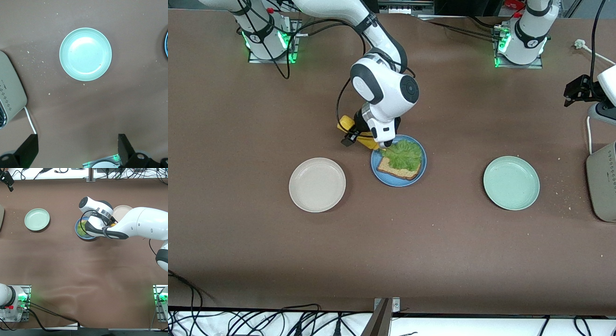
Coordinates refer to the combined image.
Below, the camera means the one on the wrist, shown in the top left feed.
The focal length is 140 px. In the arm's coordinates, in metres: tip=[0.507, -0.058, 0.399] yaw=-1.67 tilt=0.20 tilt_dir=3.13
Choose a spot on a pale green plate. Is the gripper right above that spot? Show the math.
Pale green plate: pixel (85, 54)
Where the gripper would land: (82, 72)
Gap right in the image ≈ 0.014 m
Gap up in the image ≈ 0.073 m
Image right, in the arm's axes = (cos(yaw), sin(yaw)) = (cos(-1.67), sin(-1.67)) = (-0.099, -0.995)
Image up, in the arm's axes = (-sin(yaw), cos(yaw)) = (0.995, -0.099)
Move = gap right * image right + gap up * image up = 0.014 * (-0.099, -0.995) + 0.073 * (0.995, -0.099) = (0.071, -0.021) m
Target = tip + move = (0.507, -0.058) + (0.071, -0.021) = (0.578, -0.079) m
Distance to move = sqrt(0.071^2 + (-0.021)^2) = 0.074 m
Lined up (within 0.02 m)? 0.074 >= 0.02, so no
